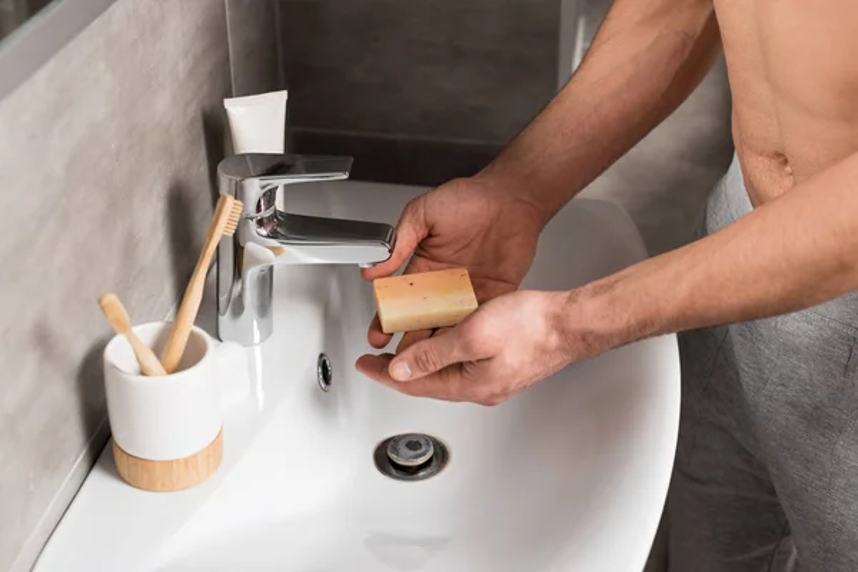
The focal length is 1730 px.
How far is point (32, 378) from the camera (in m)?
1.24
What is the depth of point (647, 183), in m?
1.86
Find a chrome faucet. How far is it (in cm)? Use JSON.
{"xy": [280, 238], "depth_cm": 141.1}
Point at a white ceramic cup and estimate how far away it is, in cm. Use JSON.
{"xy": [172, 395], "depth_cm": 127.9}
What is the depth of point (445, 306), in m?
1.40
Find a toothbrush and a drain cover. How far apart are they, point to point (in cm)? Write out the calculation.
Toothbrush: at (199, 279), depth ≈ 131.6 cm
Drain cover: at (411, 456), depth ≈ 149.2 cm
Offset across the image ≈ 22.1 cm
Depth offset = 149.2 - 131.6 = 17.6 cm
Straight-line distance = √(offset across the image² + depth offset²) = √(22.1² + 17.6²) = 28.3 cm
